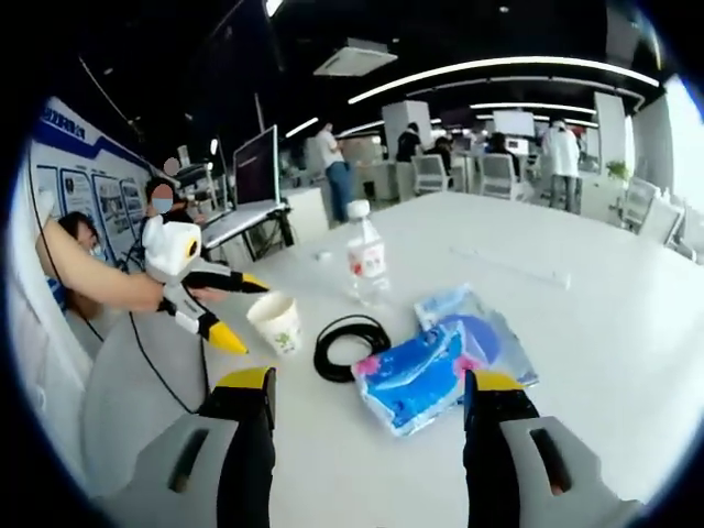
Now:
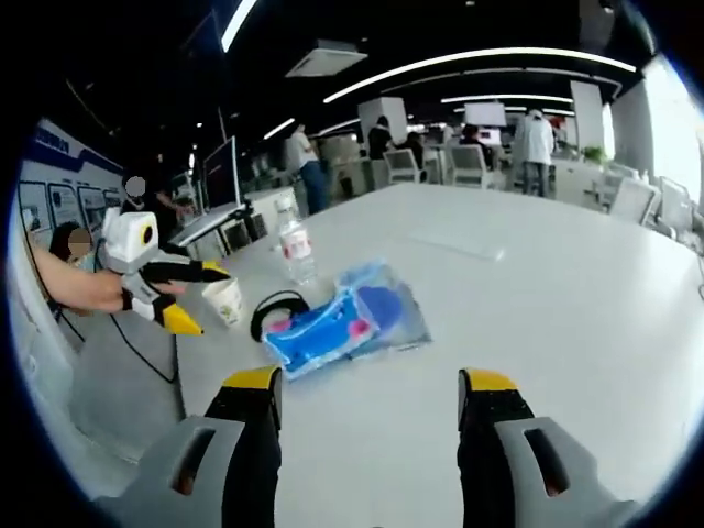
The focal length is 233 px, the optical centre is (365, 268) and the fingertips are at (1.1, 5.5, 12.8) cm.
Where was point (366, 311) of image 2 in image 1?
[477, 349]
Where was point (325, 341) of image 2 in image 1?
[431, 387]
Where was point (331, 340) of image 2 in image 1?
[438, 385]
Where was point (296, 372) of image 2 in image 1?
[403, 427]
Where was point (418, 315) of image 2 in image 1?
[520, 350]
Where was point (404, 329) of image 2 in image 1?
[508, 367]
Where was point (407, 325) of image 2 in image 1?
[510, 362]
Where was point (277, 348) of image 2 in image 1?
[374, 396]
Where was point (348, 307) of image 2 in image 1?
[454, 344]
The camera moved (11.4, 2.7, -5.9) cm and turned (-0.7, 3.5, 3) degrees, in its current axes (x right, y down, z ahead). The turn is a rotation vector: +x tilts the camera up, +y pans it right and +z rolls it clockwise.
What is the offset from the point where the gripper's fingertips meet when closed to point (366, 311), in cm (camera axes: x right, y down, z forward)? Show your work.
Same point in image 1: (477, 349)
Lens distortion: too large to triangulate
Depth by eye ≈ 30.0 cm
Right of the camera ≈ 0.2 cm
Down from the camera ≈ 5.7 cm
From the fingertips = (right, down, depth) − fingertips = (0.2, 5.7, 30.0) − (1.1, 5.5, 12.8) = (-0.9, 0.2, 17.2) cm
Between the fingers? no
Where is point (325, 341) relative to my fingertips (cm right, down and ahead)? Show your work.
Same point in image 1: (431, 387)
Lens distortion: too large to triangulate
Depth by eye ≈ 27.7 cm
Right of the camera ≈ -5.0 cm
Down from the camera ≈ 9.1 cm
From the fingertips = (right, down, depth) − fingertips = (-5.0, 9.1, 27.7) − (1.1, 5.5, 12.8) = (-6.1, 3.6, 14.9) cm
Between the fingers? no
